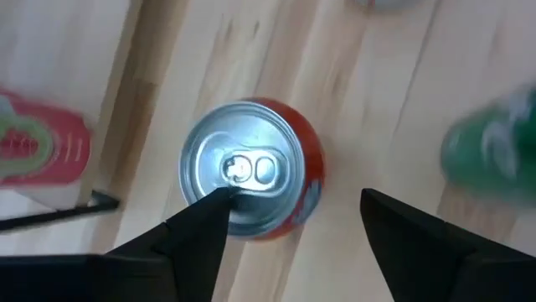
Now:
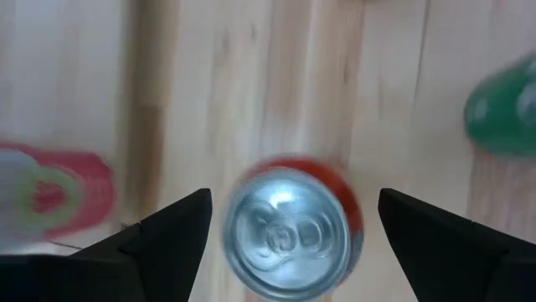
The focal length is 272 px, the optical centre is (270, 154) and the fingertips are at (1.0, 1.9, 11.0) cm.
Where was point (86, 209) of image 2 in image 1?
[57, 165]
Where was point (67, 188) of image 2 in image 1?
[39, 141]
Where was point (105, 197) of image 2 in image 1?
[81, 157]
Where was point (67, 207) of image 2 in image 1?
[35, 159]
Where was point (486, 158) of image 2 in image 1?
[454, 192]
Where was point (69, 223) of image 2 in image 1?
[36, 175]
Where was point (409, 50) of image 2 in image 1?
[403, 72]
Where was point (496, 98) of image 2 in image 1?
[467, 134]
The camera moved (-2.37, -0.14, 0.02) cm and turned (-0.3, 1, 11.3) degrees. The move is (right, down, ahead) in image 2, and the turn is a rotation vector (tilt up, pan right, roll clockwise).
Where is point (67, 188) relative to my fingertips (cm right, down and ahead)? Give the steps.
Same point in image 1: (39, 141)
Lens distortion: small
Without the rotation = (39, 141) rotated by (0.3, -1, -11.3) degrees = (33, 186)
Disparity in x = 33 - 67 = -34 px
Pixels from centre = 33 - 270 = -237 px
Depth = (focal length * move right - pixels from centre * move ahead) / disparity = (272 * (-2.37) - (-237) * 0.02) / (-34) = (-644.64 - (-4.74)) / (-34) = -639.9 / (-34) = 18.8 cm
Right of the camera ~ -14.2 cm
Down from the camera ~ 2.4 cm
Offset = (right, down, depth) - fingertips = (-14.2, 2.4, 18.8) - (1.0, 1.9, 11.0) = (-15.2, 0.5, 7.8) cm
Would the fingertips close on that exact spot? no
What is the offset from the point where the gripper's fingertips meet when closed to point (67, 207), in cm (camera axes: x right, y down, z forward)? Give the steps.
Same point in image 1: (35, 159)
Lens distortion: small
Without the rotation = (35, 159) rotated by (0.3, -1, -11.3) degrees = (32, 205)
Disparity in x = 32 - 67 = -35 px
Pixels from centre = 32 - 270 = -238 px
Depth = (focal length * move right - pixels from centre * move ahead) / disparity = (272 * (-2.37) - (-238) * 0.02) / (-35) = (-644.64 - (-4.76)) / (-35) = -639.88 / (-35) = 18.3 cm
Right of the camera ~ -13.9 cm
Down from the camera ~ 3.6 cm
Offset = (right, down, depth) - fingertips = (-13.9, 3.6, 18.3) - (1.0, 1.9, 11.0) = (-14.9, 1.7, 7.3) cm
Would the fingertips close on that exact spot? no
